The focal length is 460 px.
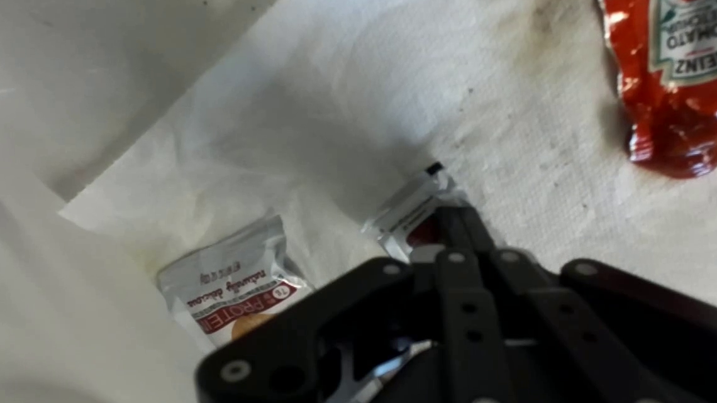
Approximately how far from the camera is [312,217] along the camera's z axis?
179mm

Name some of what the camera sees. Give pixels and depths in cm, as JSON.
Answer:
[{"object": "glossy red ketchup packet", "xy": [694, 43], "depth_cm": 13.0}, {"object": "silvery foil packet", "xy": [233, 281], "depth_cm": 18.8}]

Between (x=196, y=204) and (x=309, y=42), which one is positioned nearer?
(x=309, y=42)

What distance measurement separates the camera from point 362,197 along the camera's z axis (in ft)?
0.56

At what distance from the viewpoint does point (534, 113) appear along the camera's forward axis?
0.486 ft

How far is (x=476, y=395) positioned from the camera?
71 mm

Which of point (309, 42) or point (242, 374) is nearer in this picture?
point (242, 374)

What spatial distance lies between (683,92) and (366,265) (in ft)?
0.35

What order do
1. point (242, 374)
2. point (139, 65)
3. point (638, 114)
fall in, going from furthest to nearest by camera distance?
point (139, 65), point (638, 114), point (242, 374)

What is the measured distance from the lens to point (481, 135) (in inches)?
6.08

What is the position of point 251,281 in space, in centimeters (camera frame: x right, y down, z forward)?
(-4.2, 3.2, 18.5)

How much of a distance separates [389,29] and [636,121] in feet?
0.27

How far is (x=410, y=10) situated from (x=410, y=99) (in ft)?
0.09

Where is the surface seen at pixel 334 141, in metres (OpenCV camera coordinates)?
(-0.008, -0.022, 0.165)

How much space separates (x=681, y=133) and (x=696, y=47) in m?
0.03

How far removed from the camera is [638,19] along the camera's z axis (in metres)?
0.13

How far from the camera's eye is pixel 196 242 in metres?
0.20

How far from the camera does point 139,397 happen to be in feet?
0.81
